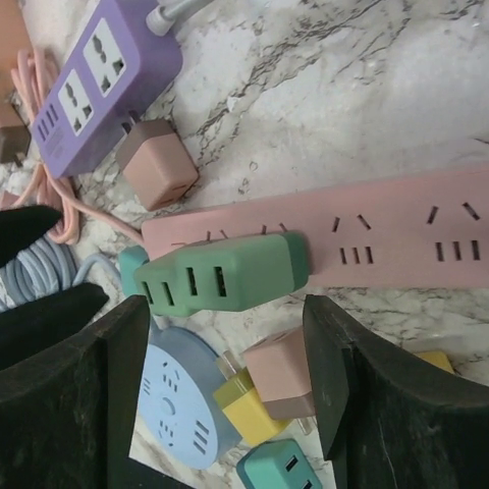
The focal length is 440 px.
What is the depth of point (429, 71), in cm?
17.5
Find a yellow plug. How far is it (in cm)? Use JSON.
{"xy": [236, 397], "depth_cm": 28.1}
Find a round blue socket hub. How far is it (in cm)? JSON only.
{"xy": [192, 428], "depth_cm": 32.7}
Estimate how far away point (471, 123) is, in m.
0.171
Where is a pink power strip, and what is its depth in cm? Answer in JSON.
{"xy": [455, 228], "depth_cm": 16.0}
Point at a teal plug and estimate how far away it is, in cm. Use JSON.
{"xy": [272, 468], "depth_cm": 28.3}
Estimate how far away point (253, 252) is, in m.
0.180
